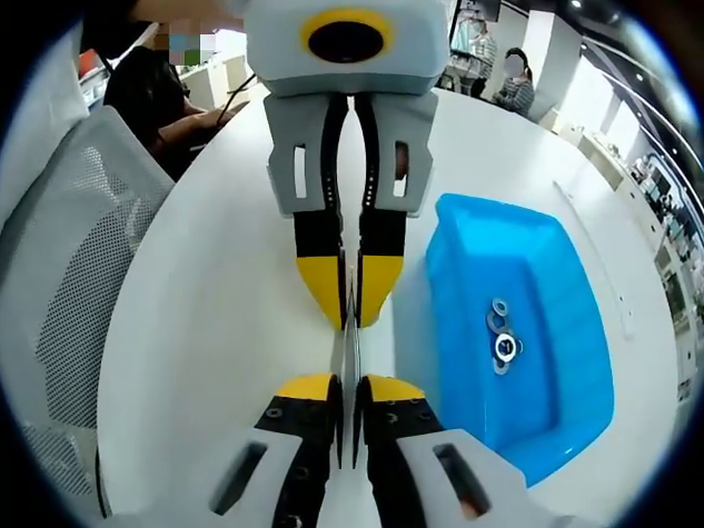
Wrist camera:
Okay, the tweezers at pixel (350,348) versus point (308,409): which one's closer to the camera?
point (308,409)
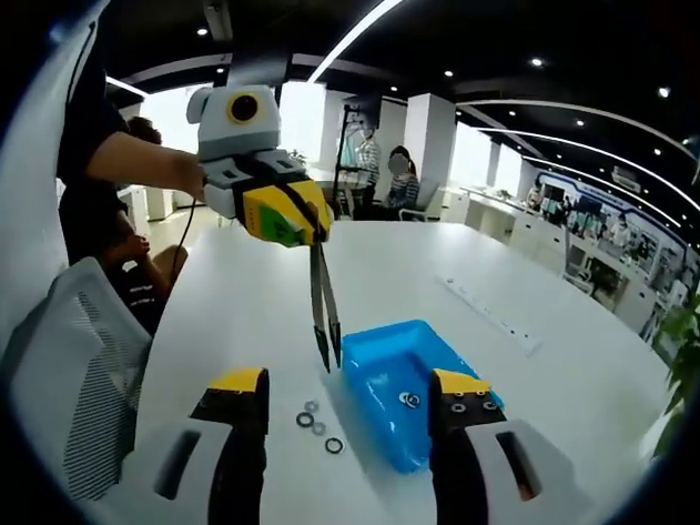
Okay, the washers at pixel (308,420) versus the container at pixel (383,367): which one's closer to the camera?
washers
